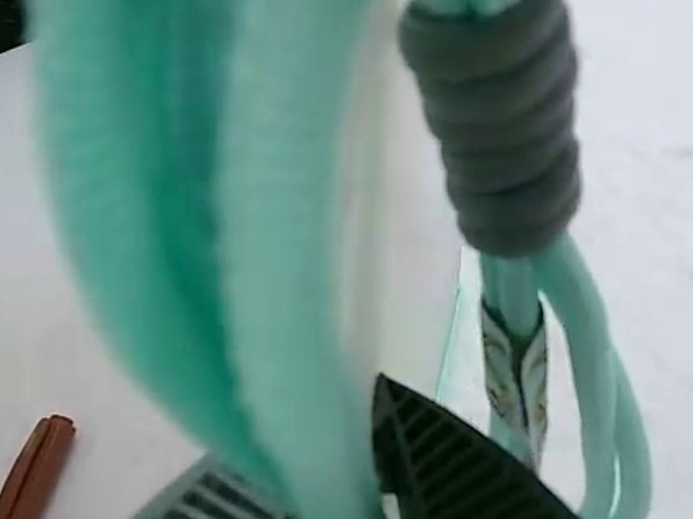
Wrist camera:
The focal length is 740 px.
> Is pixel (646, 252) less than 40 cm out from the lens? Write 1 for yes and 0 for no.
1
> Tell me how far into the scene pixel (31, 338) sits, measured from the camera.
24.6 cm
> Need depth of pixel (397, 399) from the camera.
11.5 cm
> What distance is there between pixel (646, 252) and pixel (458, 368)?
7.6 cm
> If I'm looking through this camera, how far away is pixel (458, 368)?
20.9 cm
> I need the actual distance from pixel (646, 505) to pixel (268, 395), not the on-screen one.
15.8 cm
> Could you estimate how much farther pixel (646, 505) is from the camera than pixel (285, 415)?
11.6 cm
